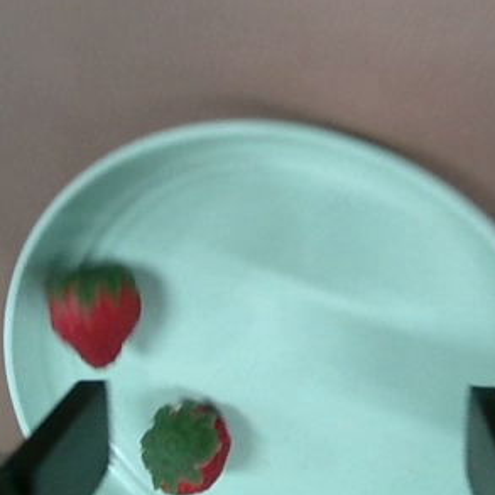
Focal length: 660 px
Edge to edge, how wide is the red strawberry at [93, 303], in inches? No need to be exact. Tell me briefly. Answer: I'd say 1 inch.
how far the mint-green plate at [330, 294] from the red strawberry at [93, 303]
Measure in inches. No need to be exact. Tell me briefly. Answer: About 3 inches, straight-line.
